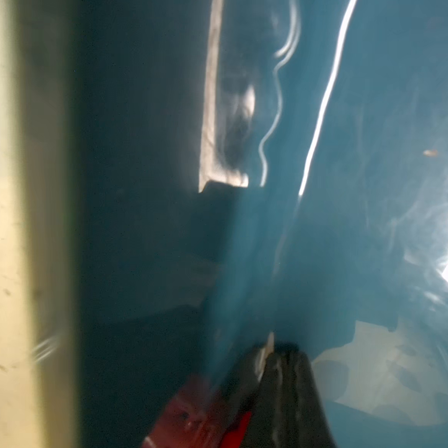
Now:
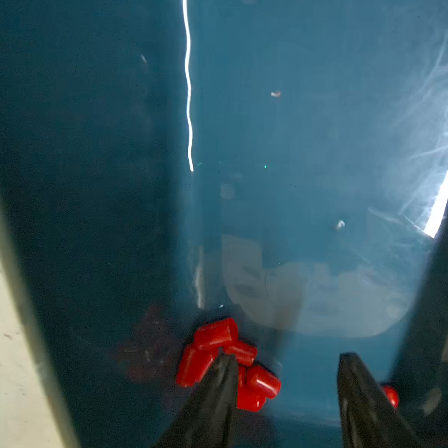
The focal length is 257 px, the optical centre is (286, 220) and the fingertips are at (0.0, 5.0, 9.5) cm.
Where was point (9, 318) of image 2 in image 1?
[10, 348]
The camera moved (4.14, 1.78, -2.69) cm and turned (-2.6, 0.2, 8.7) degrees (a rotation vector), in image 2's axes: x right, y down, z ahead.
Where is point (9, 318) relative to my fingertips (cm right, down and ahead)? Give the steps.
In image 1: (10, 348)
Lens distortion: small
Corrected for the turn = (10, 348) rotated by (2.6, -0.2, -8.7) degrees = (36, 373)
Parallax in y = 373 - 318 = 55 px
Pixels from centre = 373 - 220 = 153 px
Depth = (focal length * move down - pixels from centre * move ahead) / parallax = (257 * 1.78 - 153 * (-2.69)) / 55 = (457.46 - (-411.57)) / 55 = 869.03 / 55 = 15.8 cm
Right of the camera ≈ -17.2 cm
Down from the camera ≈ 5.7 cm
Offset = (right, down, depth) - fingertips = (-17.2, 5.7, 15.8) - (0.0, 5.0, 9.5) = (-17.2, 0.7, 6.3) cm
Would closing now pinch that exact spot? no
